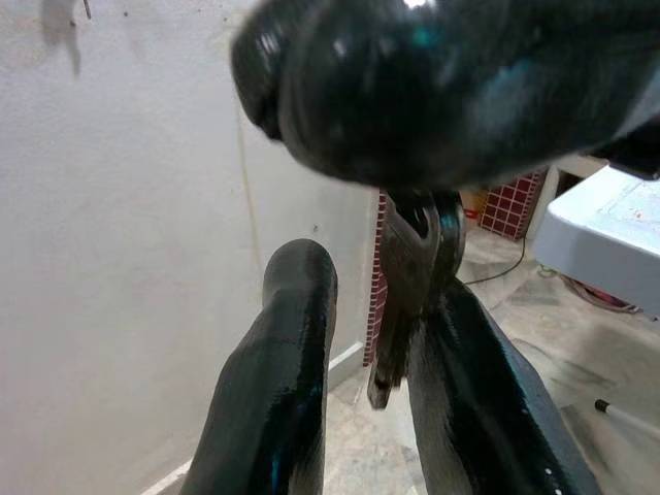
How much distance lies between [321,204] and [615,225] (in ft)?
1.74

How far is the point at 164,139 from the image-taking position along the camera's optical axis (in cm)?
52.0

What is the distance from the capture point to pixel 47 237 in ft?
1.55

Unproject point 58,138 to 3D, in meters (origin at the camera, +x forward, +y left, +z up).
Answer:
(0.439, 0.293, 0.121)

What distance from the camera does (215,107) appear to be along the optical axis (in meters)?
0.55

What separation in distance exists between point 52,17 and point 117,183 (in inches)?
7.00

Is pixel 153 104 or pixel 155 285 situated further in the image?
pixel 155 285

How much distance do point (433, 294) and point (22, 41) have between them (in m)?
0.49

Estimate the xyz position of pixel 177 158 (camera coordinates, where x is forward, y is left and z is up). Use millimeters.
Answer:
(543, 204, 123)

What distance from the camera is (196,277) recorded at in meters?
0.64

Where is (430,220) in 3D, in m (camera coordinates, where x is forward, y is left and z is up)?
(0.062, -0.015, 0.005)

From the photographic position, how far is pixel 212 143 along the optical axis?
0.57m

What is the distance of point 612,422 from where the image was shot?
1.02m

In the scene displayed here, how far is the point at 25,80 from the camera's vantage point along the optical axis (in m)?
0.40

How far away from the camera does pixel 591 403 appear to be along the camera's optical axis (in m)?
1.07

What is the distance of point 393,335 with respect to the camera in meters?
0.09

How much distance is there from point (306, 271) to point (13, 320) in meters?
0.55

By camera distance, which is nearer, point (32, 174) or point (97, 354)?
point (32, 174)

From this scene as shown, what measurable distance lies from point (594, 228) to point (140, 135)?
0.48m

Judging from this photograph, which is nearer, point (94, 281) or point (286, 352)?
point (286, 352)

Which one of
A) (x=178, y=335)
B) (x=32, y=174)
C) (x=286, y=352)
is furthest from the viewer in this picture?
(x=178, y=335)

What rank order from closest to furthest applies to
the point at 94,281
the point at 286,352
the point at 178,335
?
the point at 286,352, the point at 94,281, the point at 178,335

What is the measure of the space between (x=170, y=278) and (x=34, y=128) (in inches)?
10.27
